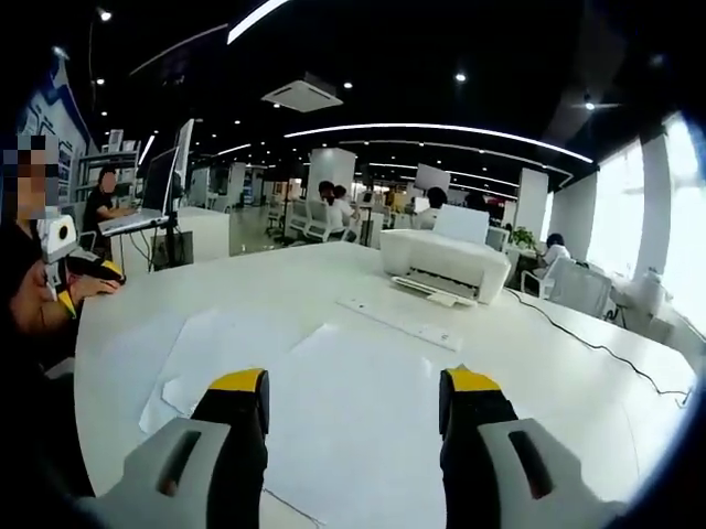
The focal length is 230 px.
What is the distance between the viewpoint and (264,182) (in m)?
4.746

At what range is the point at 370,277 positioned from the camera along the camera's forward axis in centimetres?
73.0

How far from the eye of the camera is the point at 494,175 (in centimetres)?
466.1

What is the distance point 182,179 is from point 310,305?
130.98 inches

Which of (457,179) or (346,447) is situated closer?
(346,447)

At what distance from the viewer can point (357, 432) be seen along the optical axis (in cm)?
21.1

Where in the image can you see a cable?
[584, 342]

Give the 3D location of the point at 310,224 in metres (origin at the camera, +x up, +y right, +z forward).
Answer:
(0.659, -0.648, 3.393)

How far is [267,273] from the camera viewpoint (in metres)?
0.637

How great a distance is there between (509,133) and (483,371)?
160.50 inches

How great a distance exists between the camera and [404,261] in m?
0.754

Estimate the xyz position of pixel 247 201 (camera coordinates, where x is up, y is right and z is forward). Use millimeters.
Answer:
(1544, -2440, 4785)

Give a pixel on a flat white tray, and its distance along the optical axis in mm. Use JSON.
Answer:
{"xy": [403, 316], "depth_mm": 501}

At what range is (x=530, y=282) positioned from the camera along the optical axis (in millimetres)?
2049

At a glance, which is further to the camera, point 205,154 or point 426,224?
point 205,154

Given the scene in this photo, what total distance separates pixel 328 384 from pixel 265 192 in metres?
5.265

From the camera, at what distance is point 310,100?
2.787 m

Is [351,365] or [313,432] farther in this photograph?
[351,365]

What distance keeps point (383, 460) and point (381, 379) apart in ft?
0.434

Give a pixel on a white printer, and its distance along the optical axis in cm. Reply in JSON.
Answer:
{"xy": [447, 259], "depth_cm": 67.0}

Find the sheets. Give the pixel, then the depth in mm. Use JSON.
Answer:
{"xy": [353, 408], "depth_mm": 246}
